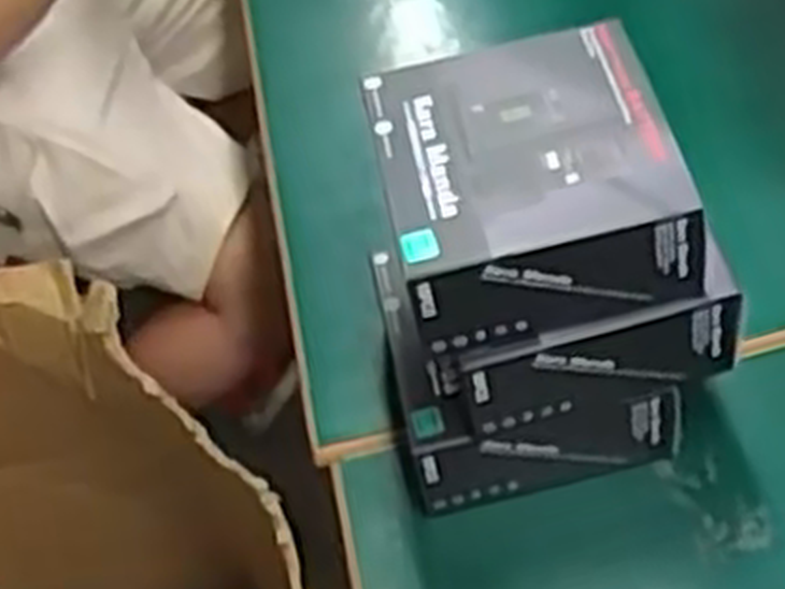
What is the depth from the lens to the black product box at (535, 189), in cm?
74.2
